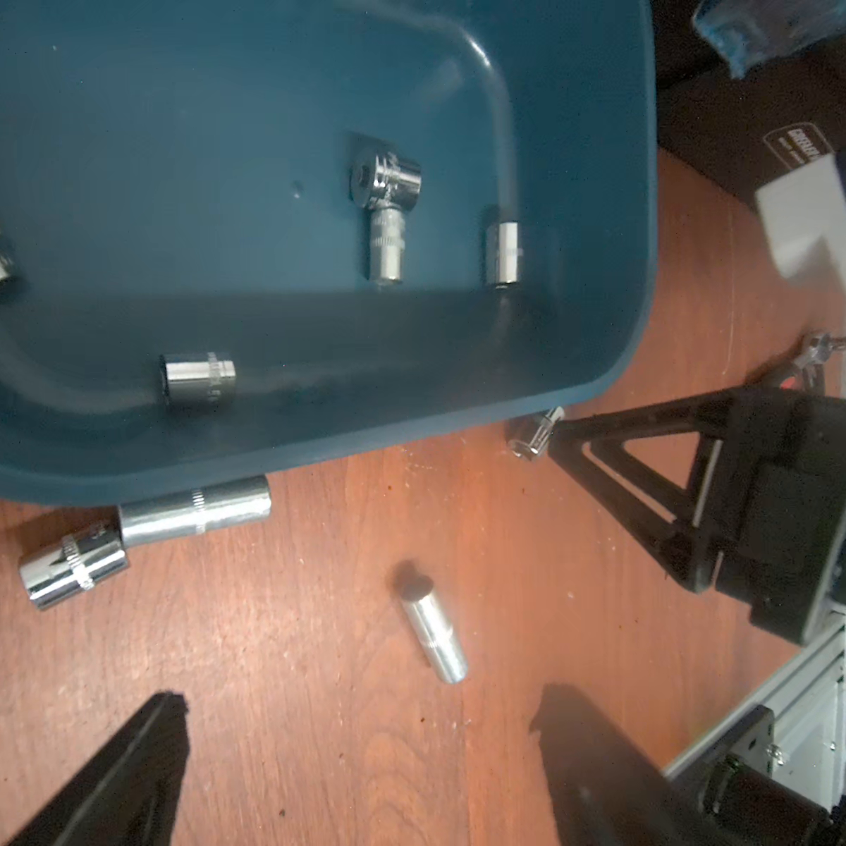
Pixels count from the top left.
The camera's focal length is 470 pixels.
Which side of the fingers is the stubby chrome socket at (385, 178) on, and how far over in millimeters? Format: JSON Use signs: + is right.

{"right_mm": 6}

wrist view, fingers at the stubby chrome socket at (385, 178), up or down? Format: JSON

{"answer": "up"}

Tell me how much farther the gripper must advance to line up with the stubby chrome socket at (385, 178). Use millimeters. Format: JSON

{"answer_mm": 136}

